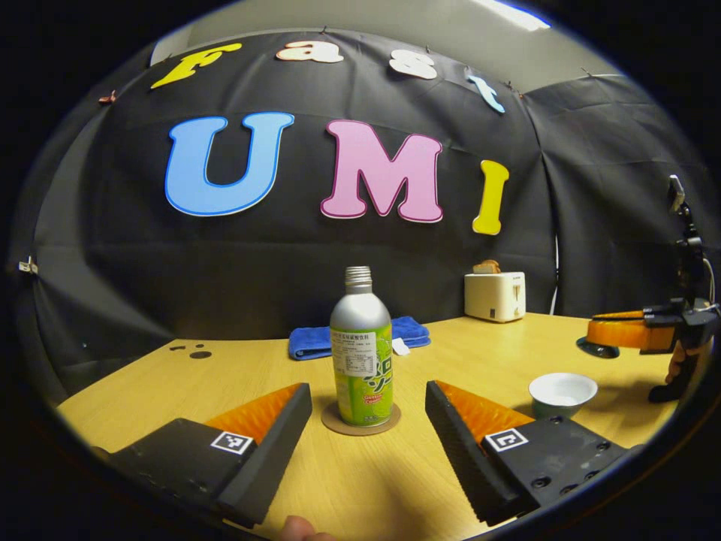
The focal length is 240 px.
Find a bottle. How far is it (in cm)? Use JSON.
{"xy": [361, 329], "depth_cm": 21.7}
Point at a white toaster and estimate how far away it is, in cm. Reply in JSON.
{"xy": [495, 291], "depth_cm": 67.3}
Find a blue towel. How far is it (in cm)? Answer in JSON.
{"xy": [308, 336], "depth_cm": 54.8}
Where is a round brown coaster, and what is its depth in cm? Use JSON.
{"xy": [331, 419], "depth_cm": 24.1}
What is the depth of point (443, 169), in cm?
67.0
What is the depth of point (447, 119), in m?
0.639
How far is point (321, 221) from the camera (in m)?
0.576
